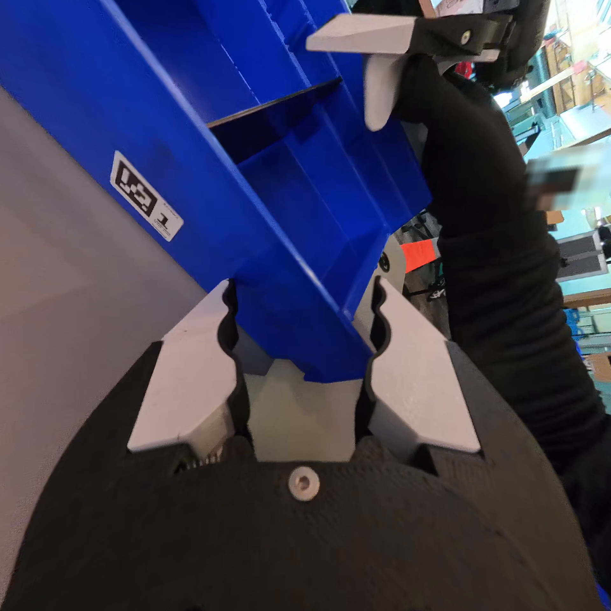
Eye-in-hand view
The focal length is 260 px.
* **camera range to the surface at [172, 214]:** 5.1 inches.
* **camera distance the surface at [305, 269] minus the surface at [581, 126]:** -170.1 inches.
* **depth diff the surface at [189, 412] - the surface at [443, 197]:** -7.3 inches.
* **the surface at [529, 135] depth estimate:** 122.5 inches.
